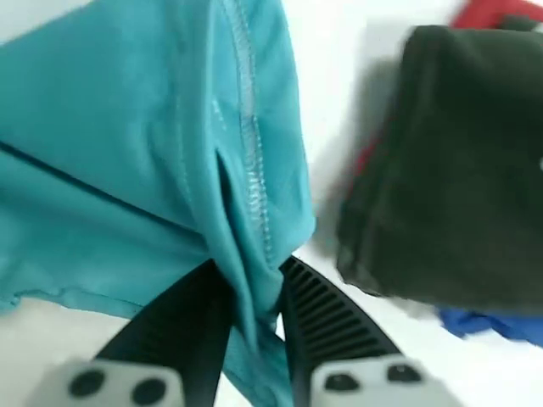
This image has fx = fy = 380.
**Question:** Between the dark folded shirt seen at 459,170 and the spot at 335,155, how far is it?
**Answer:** The 3D distance between the spot at 335,155 and the dark folded shirt seen at 459,170 comes to 7.5 centimeters.

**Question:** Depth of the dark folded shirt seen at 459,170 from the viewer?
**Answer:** From the viewpoint of this photo, the dark folded shirt seen at 459,170 is 17.7 centimeters away.

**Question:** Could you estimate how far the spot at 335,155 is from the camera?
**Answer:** From the viewpoint of this photo, the spot at 335,155 is 23.3 centimeters away.

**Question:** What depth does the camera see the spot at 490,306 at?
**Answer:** The spot at 490,306 is at a depth of 17.1 centimeters.

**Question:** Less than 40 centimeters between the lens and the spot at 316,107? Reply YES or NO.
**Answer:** YES.

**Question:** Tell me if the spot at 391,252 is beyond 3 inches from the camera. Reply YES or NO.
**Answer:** YES.

